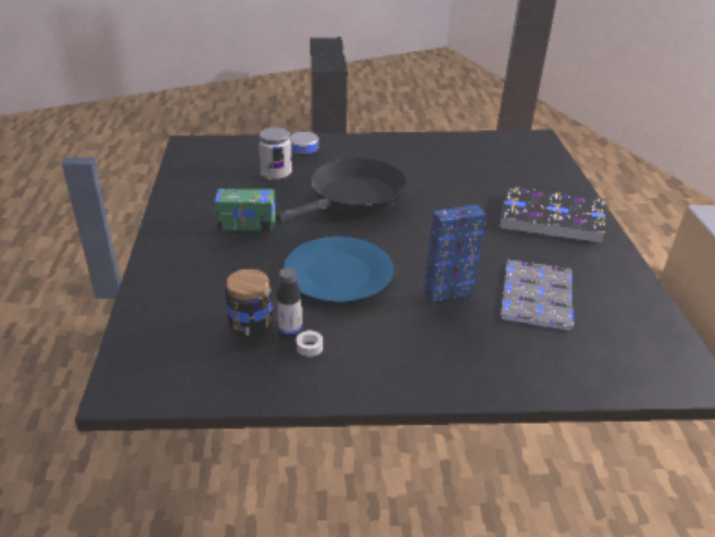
Operator: How far is point [604, 473] from me, looking through this camera?
A. 1.17 m
B. 2.23 m
Robot: B
Operator: Measure the straight-line distance from the plate at [340, 268] to the pan at [352, 187].
A. 0.35 m
B. 0.19 m
Robot: A
Operator: Seen from the camera, which is farther off, point [517, 277] or the pan at [352, 187]?
A. point [517, 277]
B. the pan at [352, 187]
Robot: B
